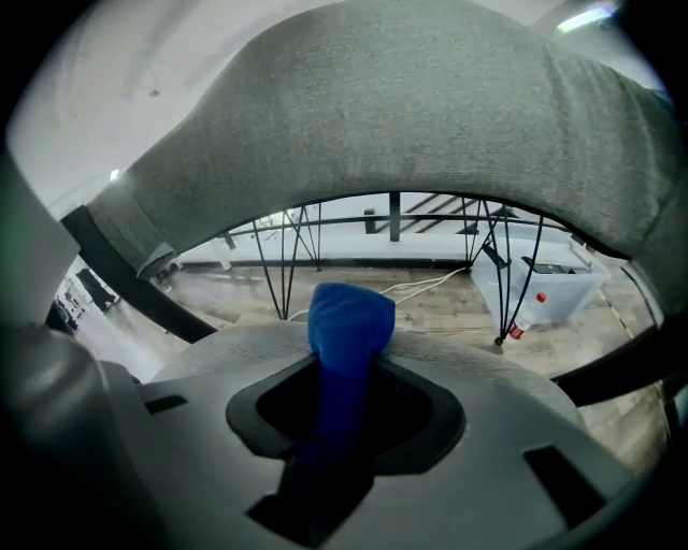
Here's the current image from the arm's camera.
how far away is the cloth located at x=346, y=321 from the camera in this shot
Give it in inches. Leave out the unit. 4.1
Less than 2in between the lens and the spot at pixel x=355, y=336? No
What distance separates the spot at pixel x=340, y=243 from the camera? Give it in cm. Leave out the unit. 103.9
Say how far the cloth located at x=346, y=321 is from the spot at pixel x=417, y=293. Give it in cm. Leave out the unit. 70.2
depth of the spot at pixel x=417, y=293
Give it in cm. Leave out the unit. 72.0
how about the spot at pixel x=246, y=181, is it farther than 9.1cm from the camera Yes
